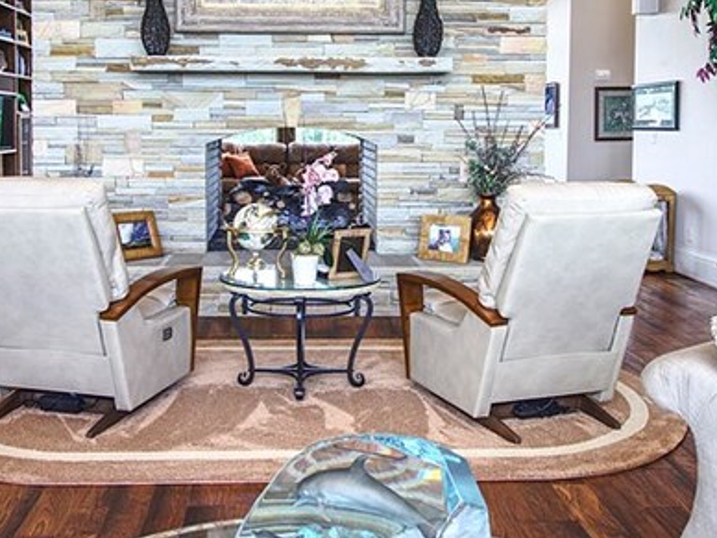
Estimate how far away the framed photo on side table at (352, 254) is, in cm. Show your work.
Opposite edges: (350, 227), (349, 281)
Real size ≈ 35.0 cm
Apparent size = sqrt((350 - 349)^2 + (281 - 227)^2) = 54 px
Focal length ≈ 820 px
Distance = focal length * real size / apparent size = 820 * 35.0 / 54 = 531.5 cm
